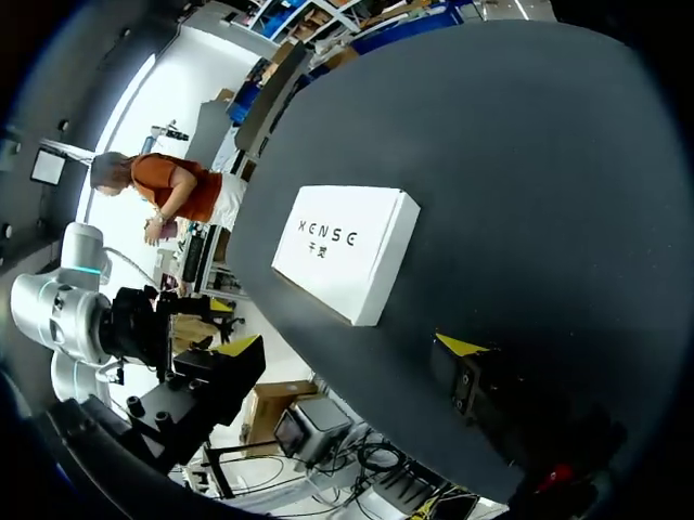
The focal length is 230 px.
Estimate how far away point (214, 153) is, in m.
2.31
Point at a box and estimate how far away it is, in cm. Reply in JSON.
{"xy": [347, 249], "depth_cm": 24.1}
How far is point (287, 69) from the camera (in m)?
1.53
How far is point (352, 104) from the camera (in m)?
0.39
